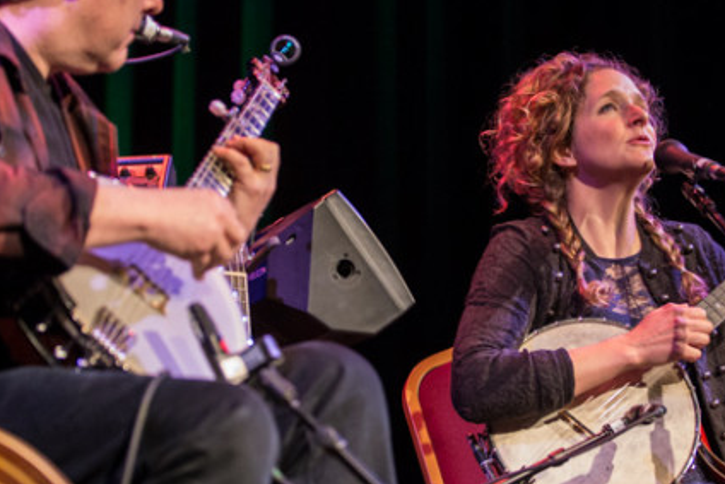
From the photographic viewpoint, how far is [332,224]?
2684mm

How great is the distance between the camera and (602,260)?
3359 mm

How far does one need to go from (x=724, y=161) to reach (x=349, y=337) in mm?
2229

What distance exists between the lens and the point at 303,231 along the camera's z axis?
8.85 feet

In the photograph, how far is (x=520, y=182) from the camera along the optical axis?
3565mm

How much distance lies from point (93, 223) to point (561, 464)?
158cm

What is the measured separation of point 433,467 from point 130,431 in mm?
1896

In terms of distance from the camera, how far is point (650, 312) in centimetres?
310

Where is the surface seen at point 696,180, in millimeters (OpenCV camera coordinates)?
(873, -160, 3090)

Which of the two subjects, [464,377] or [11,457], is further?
[464,377]

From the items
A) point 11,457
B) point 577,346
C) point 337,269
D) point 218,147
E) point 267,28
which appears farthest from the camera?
point 267,28

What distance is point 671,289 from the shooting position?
10.8 ft

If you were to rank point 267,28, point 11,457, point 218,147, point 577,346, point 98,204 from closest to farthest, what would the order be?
point 11,457 < point 98,204 < point 218,147 < point 577,346 < point 267,28

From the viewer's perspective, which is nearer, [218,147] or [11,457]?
[11,457]

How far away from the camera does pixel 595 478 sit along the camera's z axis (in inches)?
116

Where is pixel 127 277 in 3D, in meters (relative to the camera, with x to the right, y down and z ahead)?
(-0.36, 0.05, 1.88)

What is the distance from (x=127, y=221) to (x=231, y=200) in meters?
0.30

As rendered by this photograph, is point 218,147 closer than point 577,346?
Yes

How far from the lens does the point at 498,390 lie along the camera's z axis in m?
2.99

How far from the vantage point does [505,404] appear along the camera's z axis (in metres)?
2.98

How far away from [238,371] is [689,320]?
151 centimetres

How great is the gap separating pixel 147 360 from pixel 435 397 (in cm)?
175

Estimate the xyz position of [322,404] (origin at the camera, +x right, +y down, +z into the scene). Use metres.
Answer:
(-0.06, 0.25, 1.90)
